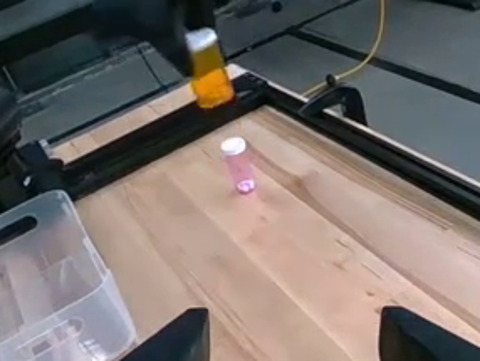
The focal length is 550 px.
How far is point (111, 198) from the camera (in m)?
0.699
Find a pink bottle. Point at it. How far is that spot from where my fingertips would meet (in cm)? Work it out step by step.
Where the fingertips would meet: at (303, 327), depth: about 10.9 cm
Pink bottle: at (234, 145), depth: about 60.7 cm
Forward = object depth - fingertip depth = 60.7 - 10.9 = 49.8 cm
Right of the fingertips: about -2.9 cm
Down from the fingertips: about -11.8 cm
Total distance = sqrt(forward^2 + right^2 + down^2) = sqrt(49.8^2 + (-2.9)^2 + (-11.8)^2) = 51.3 cm
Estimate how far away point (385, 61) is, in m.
2.827
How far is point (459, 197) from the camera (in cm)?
52.4
